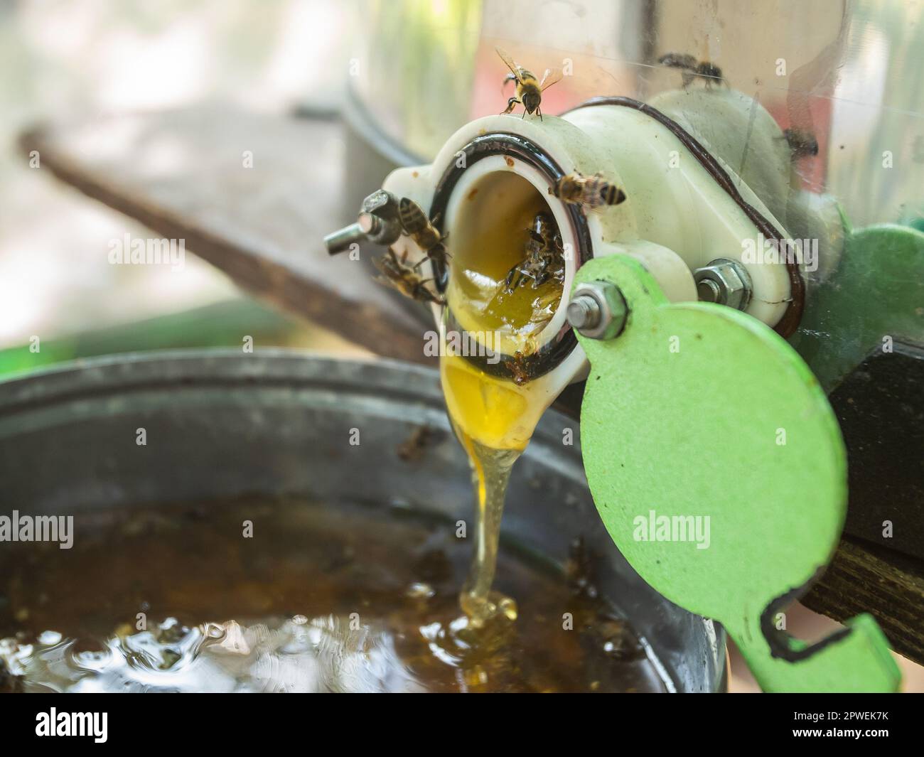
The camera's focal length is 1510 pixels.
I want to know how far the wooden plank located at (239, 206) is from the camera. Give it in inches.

26.5 inches

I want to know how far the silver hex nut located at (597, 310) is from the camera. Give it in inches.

13.8 inches

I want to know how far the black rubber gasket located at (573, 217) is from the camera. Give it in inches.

14.6 inches

